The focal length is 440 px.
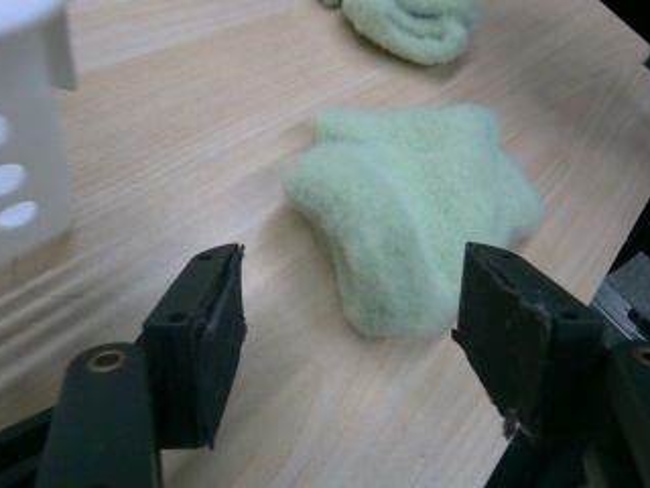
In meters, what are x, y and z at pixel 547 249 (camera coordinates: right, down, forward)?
(0.098, 0.002, 0.196)

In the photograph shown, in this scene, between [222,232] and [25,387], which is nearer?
[25,387]

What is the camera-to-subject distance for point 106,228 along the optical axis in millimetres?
130

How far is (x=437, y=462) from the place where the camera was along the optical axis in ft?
0.44

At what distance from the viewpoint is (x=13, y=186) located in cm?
9.2

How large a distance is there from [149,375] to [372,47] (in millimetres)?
197

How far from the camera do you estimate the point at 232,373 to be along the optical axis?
0.09 metres

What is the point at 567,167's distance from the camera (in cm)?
22.9

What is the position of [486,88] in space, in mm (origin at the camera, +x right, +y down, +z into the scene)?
(86, -83, 236)

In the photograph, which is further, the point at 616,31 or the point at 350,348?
the point at 616,31

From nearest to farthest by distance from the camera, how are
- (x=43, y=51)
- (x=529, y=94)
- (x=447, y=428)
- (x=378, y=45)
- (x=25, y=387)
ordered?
1. (x=43, y=51)
2. (x=25, y=387)
3. (x=447, y=428)
4. (x=378, y=45)
5. (x=529, y=94)

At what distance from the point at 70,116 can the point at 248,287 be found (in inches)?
3.20

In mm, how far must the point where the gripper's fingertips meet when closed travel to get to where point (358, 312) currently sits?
23

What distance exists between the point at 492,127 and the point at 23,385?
0.592 feet

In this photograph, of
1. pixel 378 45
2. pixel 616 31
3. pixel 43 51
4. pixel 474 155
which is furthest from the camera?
pixel 616 31

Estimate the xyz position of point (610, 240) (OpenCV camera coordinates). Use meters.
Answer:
(0.138, -0.001, 0.214)

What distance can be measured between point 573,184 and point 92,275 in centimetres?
22.1

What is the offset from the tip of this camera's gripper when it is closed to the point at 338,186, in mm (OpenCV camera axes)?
(-4, -25, 18)

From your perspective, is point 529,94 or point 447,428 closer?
point 447,428

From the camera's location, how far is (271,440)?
12.0 centimetres

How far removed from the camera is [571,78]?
27.4 cm

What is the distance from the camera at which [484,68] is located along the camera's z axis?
245 mm

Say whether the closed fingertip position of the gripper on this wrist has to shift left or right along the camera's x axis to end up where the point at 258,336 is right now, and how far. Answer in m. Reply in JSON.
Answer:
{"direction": "left", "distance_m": 0.028}

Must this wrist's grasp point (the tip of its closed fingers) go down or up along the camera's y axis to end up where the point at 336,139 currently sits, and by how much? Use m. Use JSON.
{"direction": "up", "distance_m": 0.045}

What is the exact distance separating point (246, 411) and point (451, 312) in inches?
2.68

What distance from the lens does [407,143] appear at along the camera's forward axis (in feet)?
0.53

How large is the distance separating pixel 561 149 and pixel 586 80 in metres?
0.08
